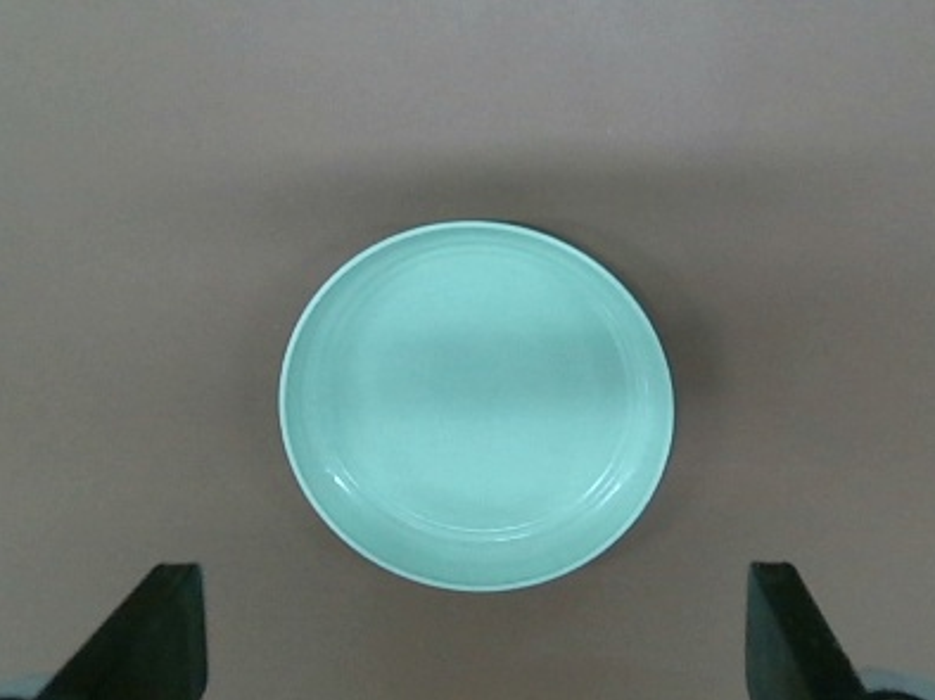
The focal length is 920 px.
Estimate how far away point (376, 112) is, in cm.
45.4
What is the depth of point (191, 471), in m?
0.49
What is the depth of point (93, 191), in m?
0.47
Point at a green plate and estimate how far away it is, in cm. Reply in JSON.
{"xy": [478, 380], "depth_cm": 47.5}
